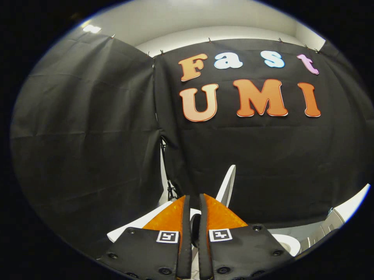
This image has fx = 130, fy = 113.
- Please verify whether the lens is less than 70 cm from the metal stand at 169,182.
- no
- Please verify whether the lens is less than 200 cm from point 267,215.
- yes
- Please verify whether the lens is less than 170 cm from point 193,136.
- yes
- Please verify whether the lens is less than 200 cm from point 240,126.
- yes
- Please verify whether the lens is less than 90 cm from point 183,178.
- no
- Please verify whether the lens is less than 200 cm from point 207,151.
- yes
